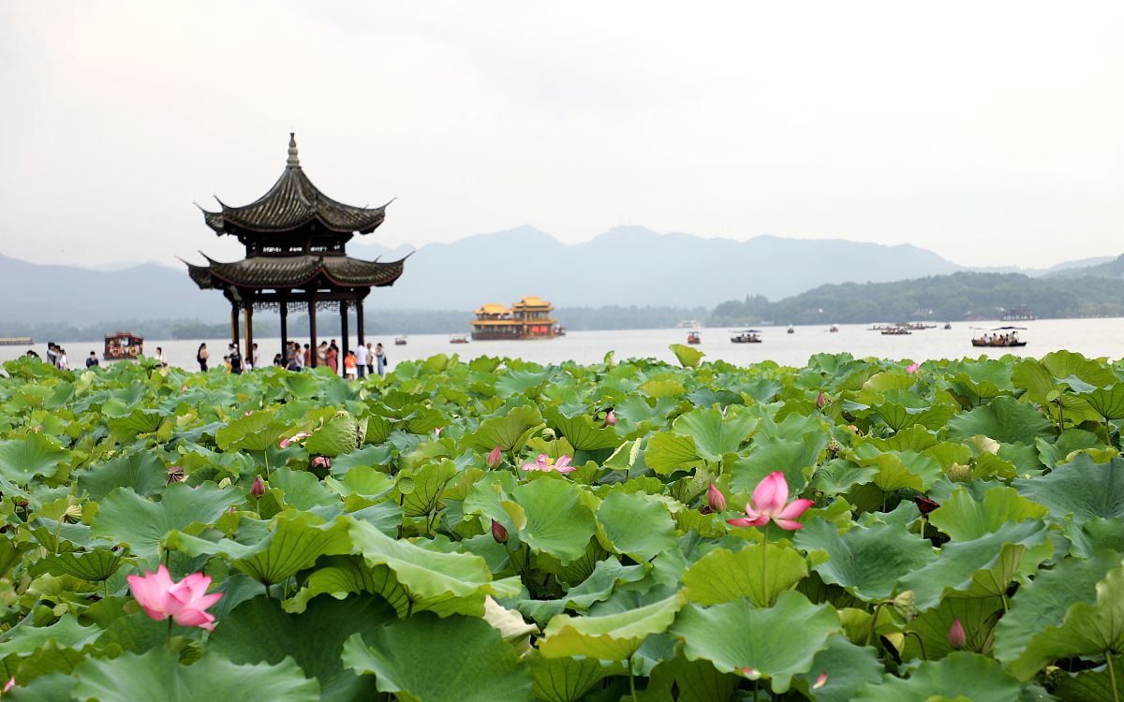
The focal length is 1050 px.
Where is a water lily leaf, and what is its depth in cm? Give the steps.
Position in the image: (161, 515)
Edges: (90, 529), (243, 495)
Size in the image = √((243 − 90)² + (529 − 495)²) = 157 px
True size ≈ 41.3 cm
Depth = focal length × true size / size in the image = 1050 × 41.3 / 157 = 276.2 cm
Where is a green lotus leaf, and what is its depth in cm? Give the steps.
Position in the image: (980, 563)
Edges: (899, 590), (1049, 537)
Size in the image = √((1049 − 899)² + (590 − 537)²) = 159 px
True size ≈ 38.2 cm
Depth = focal length × true size / size in the image = 1050 × 38.2 / 159 = 252.3 cm
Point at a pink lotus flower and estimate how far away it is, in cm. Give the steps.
Position in the image: (175, 597)
Edges: (129, 583), (214, 617)
Size in the image = √((214 − 129)² + (617 − 583)²) = 92 px
True size ≈ 21.2 cm
Depth = focal length × true size / size in the image = 1050 × 21.2 / 92 = 242.0 cm
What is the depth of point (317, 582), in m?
2.522
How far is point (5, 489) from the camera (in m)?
3.180
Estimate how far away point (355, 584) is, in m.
2.531
